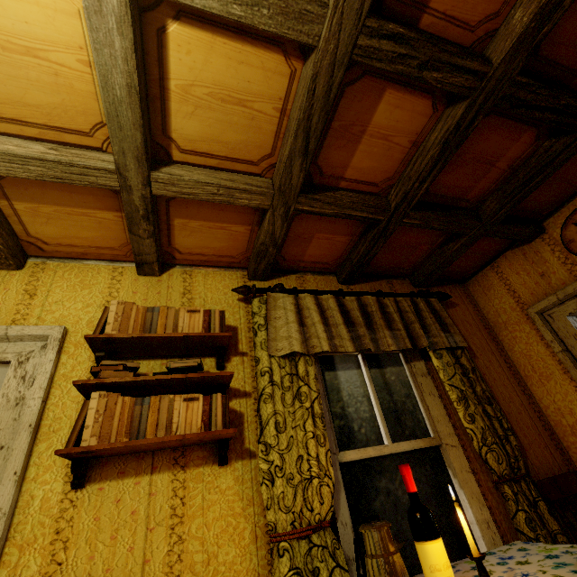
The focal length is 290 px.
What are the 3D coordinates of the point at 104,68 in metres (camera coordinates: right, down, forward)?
(-0.72, -0.86, 1.13)

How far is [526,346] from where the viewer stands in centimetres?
264

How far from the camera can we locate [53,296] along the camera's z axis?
1.89 meters

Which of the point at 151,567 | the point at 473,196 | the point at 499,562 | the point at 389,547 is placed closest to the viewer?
the point at 389,547

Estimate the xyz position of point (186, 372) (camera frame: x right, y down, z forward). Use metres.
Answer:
(-0.58, 0.48, 1.63)

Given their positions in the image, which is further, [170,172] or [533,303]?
[533,303]

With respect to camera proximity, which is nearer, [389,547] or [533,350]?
[389,547]

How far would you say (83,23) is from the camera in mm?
1104

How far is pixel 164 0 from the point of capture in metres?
1.09

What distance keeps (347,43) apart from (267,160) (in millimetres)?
675

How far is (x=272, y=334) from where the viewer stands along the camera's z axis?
1.95m

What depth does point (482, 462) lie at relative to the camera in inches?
81.4

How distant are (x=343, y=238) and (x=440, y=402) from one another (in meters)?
1.48

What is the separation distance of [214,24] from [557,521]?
10.9 feet

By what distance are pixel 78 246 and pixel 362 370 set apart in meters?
2.27

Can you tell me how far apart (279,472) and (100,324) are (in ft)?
4.24

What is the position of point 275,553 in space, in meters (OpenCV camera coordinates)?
(-0.06, 1.27, 1.38)

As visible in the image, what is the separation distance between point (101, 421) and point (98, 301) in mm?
882

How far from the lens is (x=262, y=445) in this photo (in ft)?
5.26

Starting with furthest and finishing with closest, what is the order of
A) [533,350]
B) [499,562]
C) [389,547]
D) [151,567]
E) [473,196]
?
[533,350], [473,196], [499,562], [151,567], [389,547]

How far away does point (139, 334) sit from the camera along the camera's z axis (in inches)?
63.9

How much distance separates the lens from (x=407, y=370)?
2400 millimetres

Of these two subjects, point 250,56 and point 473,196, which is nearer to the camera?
point 250,56
